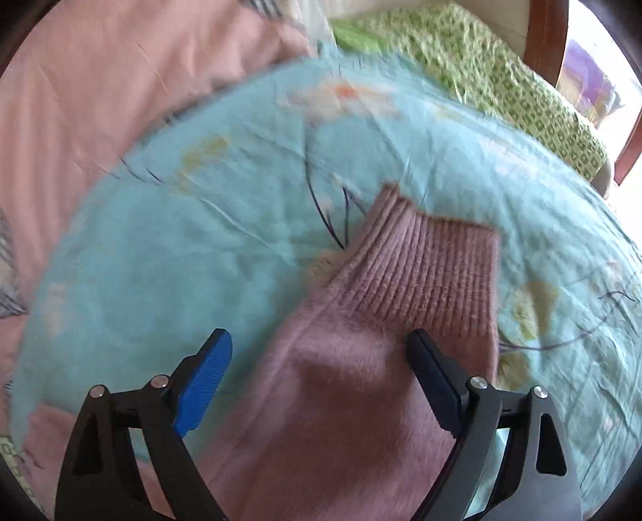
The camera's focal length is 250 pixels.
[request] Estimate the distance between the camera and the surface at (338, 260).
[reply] Roughly 0.137 m from the viewpoint.
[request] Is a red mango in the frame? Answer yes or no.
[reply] no
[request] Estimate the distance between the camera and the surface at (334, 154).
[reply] Its depth is about 0.169 m.
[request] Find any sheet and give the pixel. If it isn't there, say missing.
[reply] (200, 221)
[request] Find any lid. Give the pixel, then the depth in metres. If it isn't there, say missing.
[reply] missing
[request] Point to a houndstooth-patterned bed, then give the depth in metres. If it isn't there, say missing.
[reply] missing
